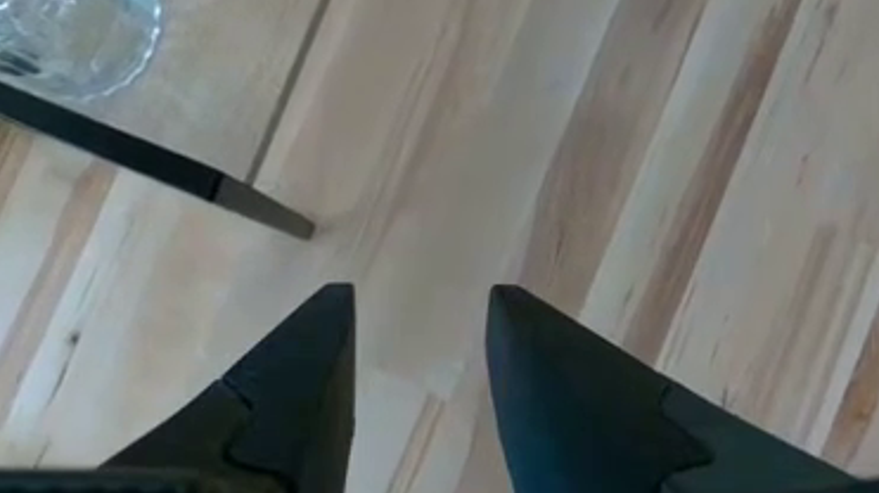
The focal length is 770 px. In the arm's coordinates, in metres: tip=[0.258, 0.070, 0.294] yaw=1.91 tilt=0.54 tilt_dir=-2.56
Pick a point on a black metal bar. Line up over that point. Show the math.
Black metal bar: pixel (136, 155)
Going straight down, the gripper lands at: (469, 322)
Error right in the image ≈ -0.103 m
Error up in the image ≈ 0.056 m
Image right, in the arm's axes = (cos(yaw), sin(yaw)) = (cos(1.91), sin(1.91)) = (-0.333, 0.943)
Image up, in the arm's axes = (-sin(yaw), cos(yaw)) = (-0.943, -0.333)
Move = error right * image right + error up * image up = -0.103 * (-0.333, 0.943) + 0.056 * (-0.943, -0.333) = (-0.019, -0.116) m
New position = tip + move = (0.258, 0.070) + (-0.019, -0.116) = (0.239, -0.046) m
Length of the move = sqrt((-0.019)^2 + (-0.116)^2) = 0.118 m
Lined up before the move (within 0.02 m)? 0.118 >= 0.02, so no
